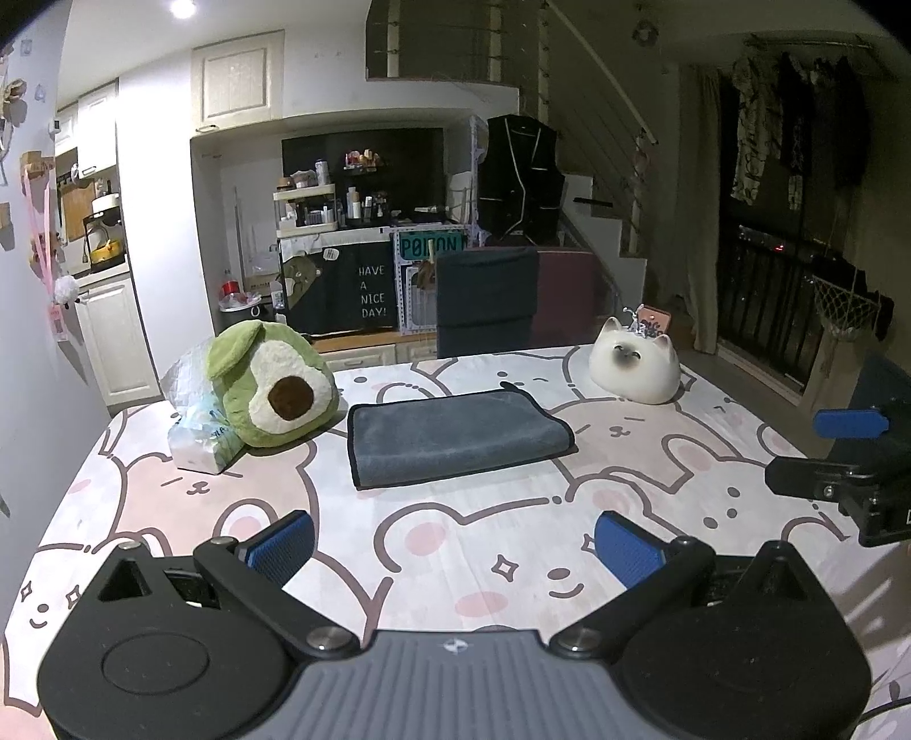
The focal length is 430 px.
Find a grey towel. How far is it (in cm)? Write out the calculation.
Position in the image: (456, 436)
Opposite edges: (347, 450), (557, 418)
Apparent size = √((557 - 347)² + (450 - 418)²) = 212 px
True size ≈ 29.9 cm
Distance = focal length × true size / apparent size = 430 × 29.9 / 212 = 60.6 cm
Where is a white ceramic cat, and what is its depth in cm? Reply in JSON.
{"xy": [635, 365], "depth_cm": 67.5}
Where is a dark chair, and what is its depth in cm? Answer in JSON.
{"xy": [487, 299], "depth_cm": 144.3}
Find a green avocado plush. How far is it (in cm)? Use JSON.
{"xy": [268, 387], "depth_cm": 55.6}
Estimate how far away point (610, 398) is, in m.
0.710
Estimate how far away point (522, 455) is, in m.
0.557
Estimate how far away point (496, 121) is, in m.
1.771
